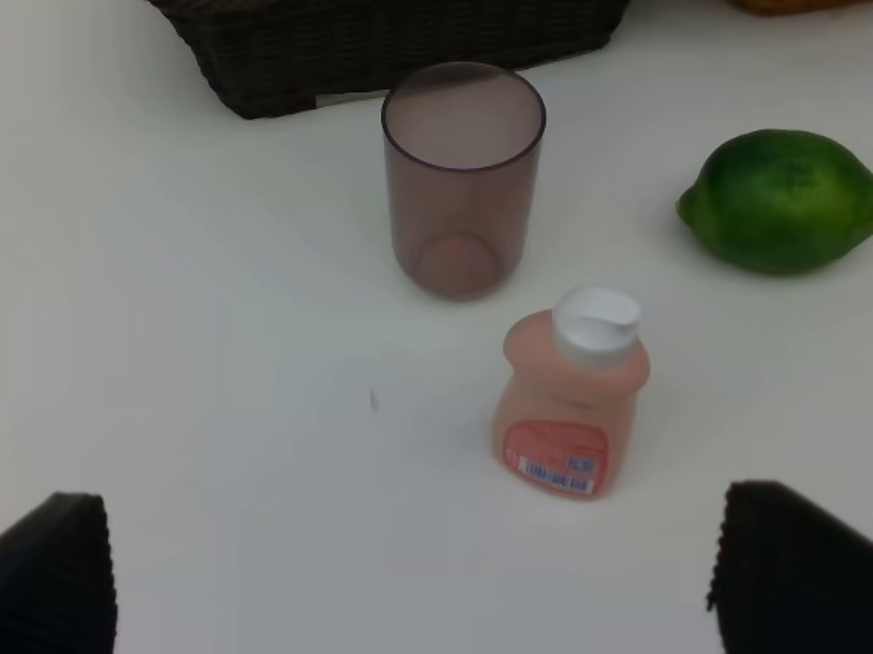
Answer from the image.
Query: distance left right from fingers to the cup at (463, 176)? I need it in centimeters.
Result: Right by 2.8 cm.
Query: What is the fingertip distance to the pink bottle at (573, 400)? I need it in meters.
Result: 0.216 m.
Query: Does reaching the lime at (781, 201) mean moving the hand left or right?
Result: Right.
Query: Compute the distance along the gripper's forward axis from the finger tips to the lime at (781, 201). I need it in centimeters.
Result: 30.0 cm.
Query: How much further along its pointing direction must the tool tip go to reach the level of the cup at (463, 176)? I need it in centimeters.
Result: 25.8 cm.
